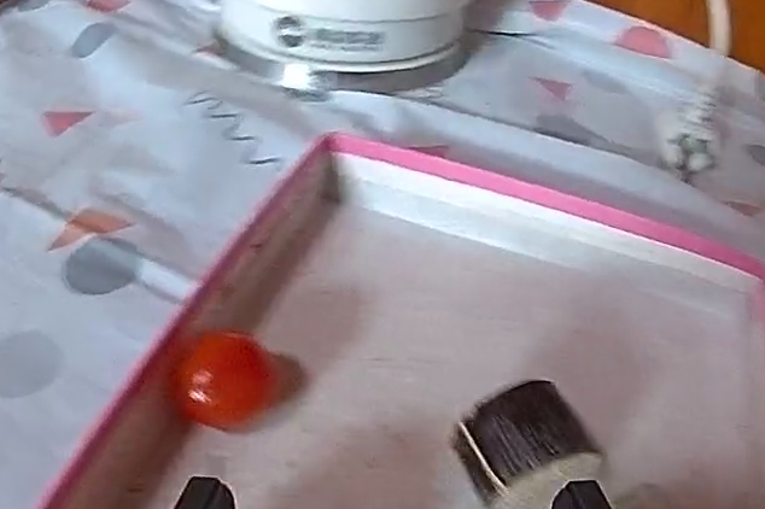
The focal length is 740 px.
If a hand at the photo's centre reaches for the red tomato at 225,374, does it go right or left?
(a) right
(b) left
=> (b) left
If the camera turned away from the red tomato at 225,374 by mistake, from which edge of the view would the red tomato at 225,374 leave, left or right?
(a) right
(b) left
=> (b) left
